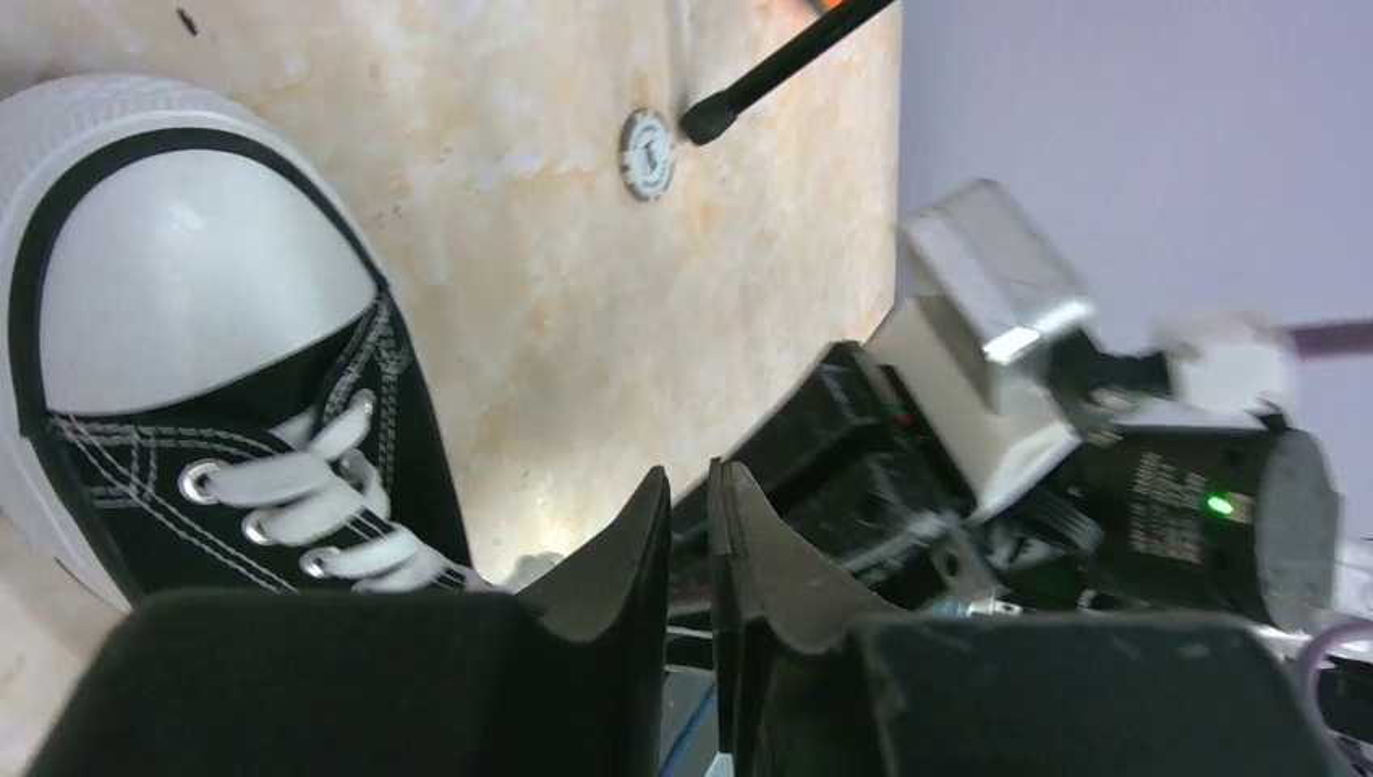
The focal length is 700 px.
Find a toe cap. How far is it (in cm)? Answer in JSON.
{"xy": [178, 308], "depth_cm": 13.0}
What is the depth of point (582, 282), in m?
0.29
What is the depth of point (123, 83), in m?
0.12
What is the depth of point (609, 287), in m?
0.31
